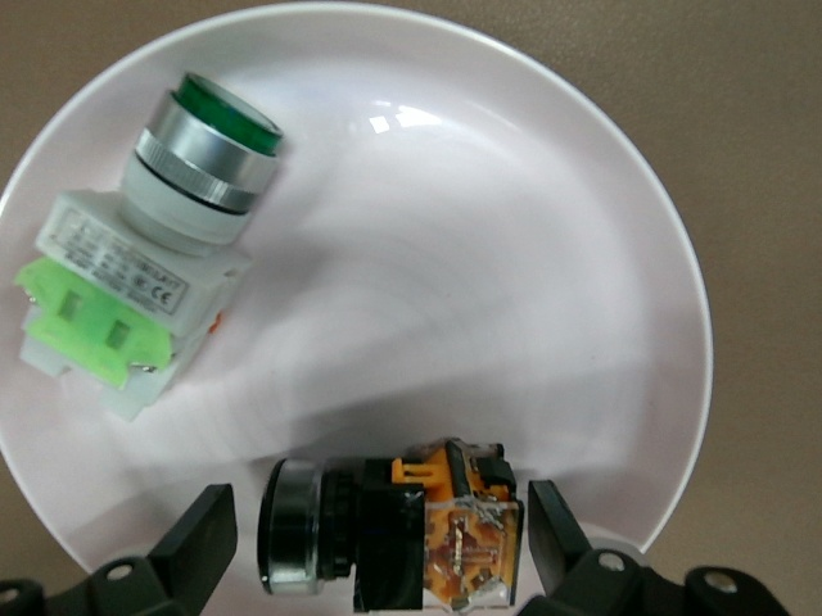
With respect to the gripper, is the white plate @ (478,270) located on the left or on the right? Relative to the gripper, the white plate is on the right.
Quick one: depth of the white plate? Measured from the camera, the white plate is 13.2 centimetres away.
From the gripper's perspective, how far above or below its aim is the white plate? On the wrist cam picture, the white plate is away from where the fingers aim, vertically, by 7.4 centimetres up.
